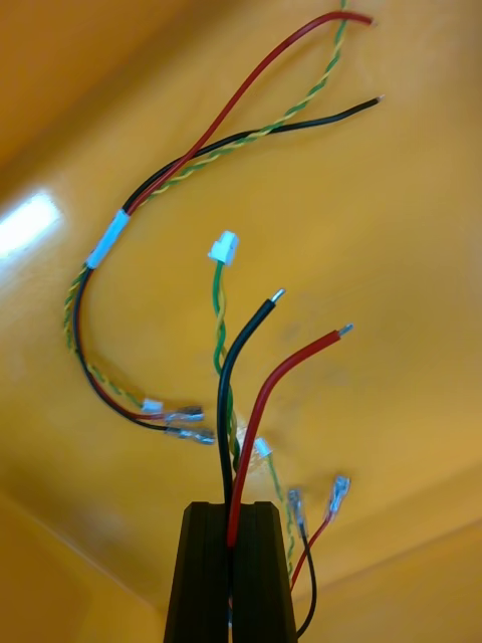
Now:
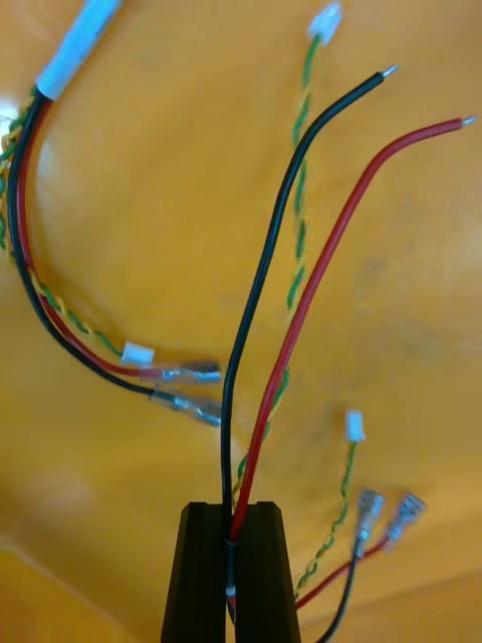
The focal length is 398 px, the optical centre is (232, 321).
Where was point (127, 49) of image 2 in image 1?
[135, 239]
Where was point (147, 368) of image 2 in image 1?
[158, 413]
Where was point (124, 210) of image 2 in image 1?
[139, 320]
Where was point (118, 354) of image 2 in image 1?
[140, 406]
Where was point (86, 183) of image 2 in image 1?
[116, 308]
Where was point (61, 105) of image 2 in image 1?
[101, 269]
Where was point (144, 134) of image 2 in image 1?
[147, 279]
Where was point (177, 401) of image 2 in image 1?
[182, 432]
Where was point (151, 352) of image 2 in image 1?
[160, 403]
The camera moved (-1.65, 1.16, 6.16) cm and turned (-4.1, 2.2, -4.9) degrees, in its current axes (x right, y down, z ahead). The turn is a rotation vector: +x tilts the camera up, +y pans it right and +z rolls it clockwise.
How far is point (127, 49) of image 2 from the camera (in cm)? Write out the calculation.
In image 1: (135, 239)
Lens distortion: small
Without the rotation = (135, 239) rotated by (4.1, -2.2, 4.9) degrees = (126, 199)
Parallax in y = 199 - 49 = 150 px
Pixels from centre = 199 - 321 = -122 px
Depth = (focal length · move down - pixels from centre · move ahead) / parallax = (398 · 1.16 - (-122) · 6.16) / 150 = (461.68 - (-751.52)) / 150 = 1213.2 / 150 = 8.1 cm
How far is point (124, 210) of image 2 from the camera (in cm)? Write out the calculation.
In image 1: (139, 320)
Lens distortion: small
Without the rotation = (139, 320) rotated by (4.1, -2.2, 4.9) degrees = (124, 283)
Parallax in y = 283 - 210 = 73 px
Pixels from centre = 283 - 321 = -38 px
Depth = (focal length · move down - pixels from centre · move ahead) / parallax = (398 · 1.16 - (-38) · 6.16) / 73 = (461.68 - (-234.08)) / 73 = 695.76 / 73 = 9.5 cm
